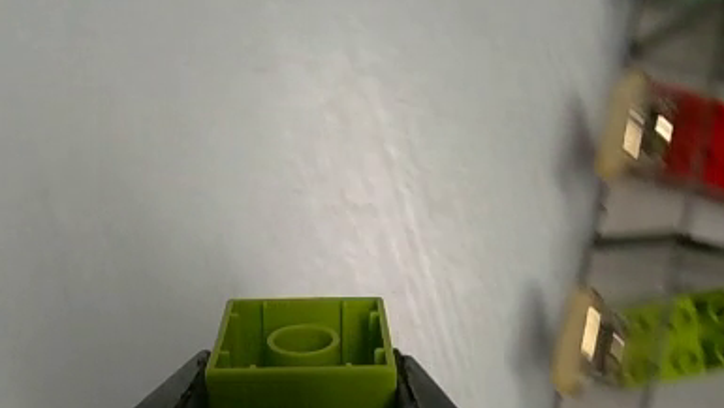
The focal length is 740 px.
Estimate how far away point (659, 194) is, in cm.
26.8
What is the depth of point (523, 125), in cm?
29.4
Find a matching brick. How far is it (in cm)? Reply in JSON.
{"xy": [687, 331], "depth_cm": 28.3}
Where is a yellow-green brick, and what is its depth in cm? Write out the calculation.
Position in the image: (301, 378)
Edges: (207, 388), (395, 385)
Size in pixels = √((395 - 207)² + (388 - 385)²) = 188 px
True size ≈ 3.2 cm
Depth = focal length · true size / size in pixels = 740 · 3.2 / 188 = 12.6 cm
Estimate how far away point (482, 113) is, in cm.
29.2
